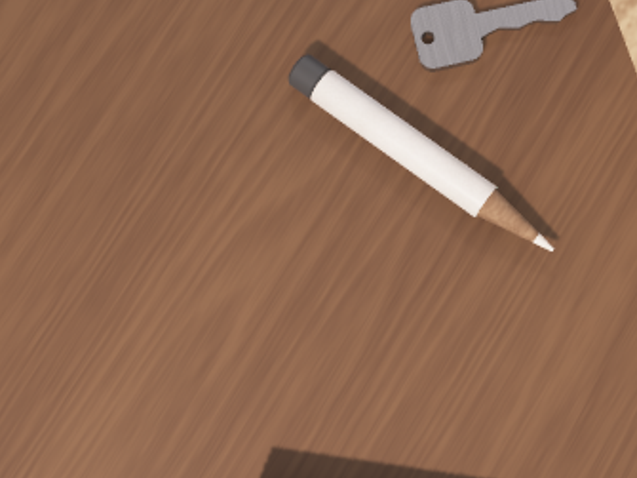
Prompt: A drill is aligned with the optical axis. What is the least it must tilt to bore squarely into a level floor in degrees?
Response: 11

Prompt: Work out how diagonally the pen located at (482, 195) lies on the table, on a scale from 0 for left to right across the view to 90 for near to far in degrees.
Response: 37

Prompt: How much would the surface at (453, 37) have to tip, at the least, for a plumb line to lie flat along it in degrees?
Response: 90

